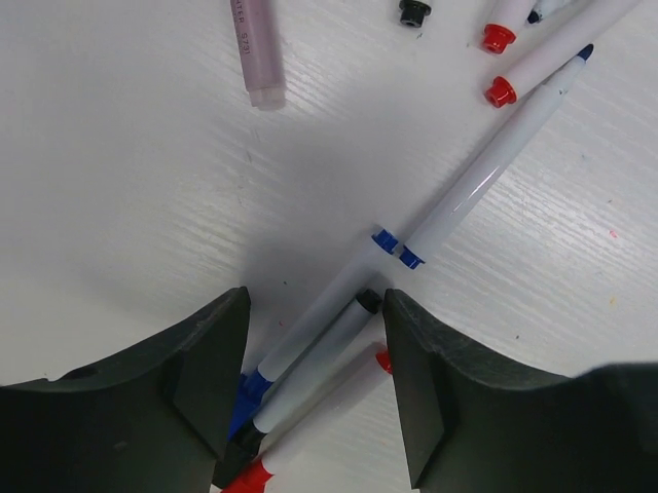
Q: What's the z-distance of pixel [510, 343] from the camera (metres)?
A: Approx. 0.153 metres
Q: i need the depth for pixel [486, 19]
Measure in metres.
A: Approx. 0.121 metres
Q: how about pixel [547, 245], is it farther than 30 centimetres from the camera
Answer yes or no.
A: No
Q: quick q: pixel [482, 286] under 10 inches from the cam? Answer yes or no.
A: Yes
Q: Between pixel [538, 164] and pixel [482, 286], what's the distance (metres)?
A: Approx. 0.046 metres
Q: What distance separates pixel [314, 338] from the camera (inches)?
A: Approx. 6.0 inches
